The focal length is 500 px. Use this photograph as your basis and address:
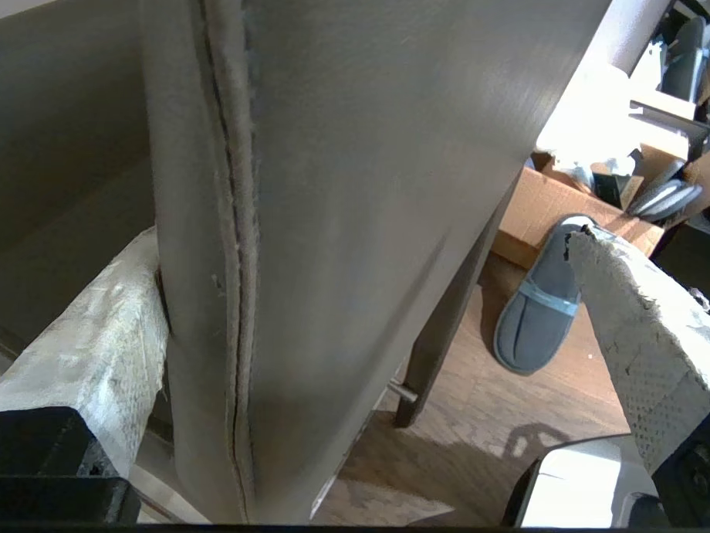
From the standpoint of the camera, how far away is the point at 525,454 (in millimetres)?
824

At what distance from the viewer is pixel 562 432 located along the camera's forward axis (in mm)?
864

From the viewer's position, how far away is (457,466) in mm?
793

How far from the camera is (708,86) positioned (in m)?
1.056

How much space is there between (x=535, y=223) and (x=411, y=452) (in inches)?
17.90

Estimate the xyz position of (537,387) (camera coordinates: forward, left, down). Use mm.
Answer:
(924, -330, 220)

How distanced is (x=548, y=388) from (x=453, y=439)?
224mm

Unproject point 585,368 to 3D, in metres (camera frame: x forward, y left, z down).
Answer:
(0.970, -0.437, 0.195)

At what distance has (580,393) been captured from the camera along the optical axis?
0.929 m

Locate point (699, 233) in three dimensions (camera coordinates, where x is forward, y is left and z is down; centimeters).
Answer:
(83.7, -56.1, -5.3)

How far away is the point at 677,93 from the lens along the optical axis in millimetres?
1072

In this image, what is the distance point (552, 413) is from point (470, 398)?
14.9 cm

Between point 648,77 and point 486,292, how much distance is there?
2.000ft

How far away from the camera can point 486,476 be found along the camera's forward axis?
791 mm

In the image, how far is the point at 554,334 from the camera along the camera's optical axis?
0.877 metres

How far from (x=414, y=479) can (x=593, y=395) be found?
0.390 m

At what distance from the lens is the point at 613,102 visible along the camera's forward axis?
0.906 metres

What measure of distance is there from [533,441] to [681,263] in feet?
1.301
